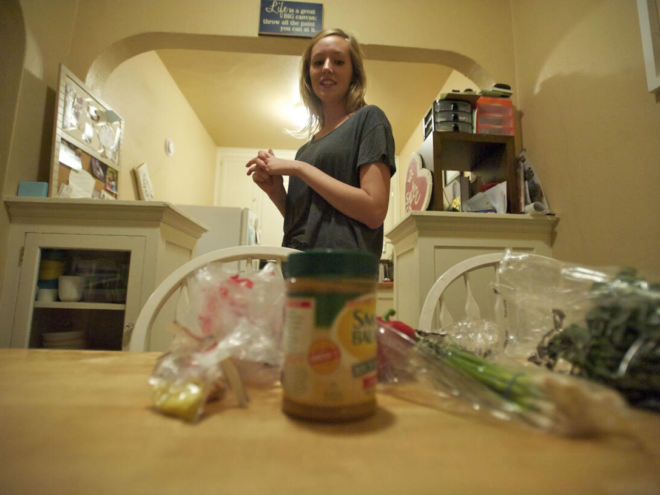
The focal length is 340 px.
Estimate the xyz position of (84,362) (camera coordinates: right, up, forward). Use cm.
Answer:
(-30, -14, 42)

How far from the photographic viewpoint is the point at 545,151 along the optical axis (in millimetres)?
1305

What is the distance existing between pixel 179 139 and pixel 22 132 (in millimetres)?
1788

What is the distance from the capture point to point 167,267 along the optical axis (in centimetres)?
131

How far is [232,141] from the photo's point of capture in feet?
13.0

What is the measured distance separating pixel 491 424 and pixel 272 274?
237 millimetres

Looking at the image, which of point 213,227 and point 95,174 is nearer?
point 95,174

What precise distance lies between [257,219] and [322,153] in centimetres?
248

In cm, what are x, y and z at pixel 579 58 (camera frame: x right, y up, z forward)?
(85, 64, 113)

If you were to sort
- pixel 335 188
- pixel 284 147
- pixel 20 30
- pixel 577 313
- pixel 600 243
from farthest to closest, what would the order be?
1. pixel 284 147
2. pixel 20 30
3. pixel 600 243
4. pixel 335 188
5. pixel 577 313

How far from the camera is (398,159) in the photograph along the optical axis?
4.02 metres

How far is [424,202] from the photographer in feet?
4.65

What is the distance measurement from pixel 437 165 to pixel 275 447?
4.37 ft

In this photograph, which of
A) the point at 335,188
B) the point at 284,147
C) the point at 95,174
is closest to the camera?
the point at 335,188

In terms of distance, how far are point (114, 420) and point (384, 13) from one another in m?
1.88

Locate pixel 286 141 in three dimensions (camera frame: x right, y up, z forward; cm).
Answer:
(-50, 121, 385)

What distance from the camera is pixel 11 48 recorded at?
1.21m

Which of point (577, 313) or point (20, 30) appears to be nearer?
point (577, 313)

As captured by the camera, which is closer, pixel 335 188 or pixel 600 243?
pixel 335 188

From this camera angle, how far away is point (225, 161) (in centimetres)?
407

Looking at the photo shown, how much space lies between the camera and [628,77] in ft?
3.04

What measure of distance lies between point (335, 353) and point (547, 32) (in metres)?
1.68

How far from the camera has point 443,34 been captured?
5.23 feet
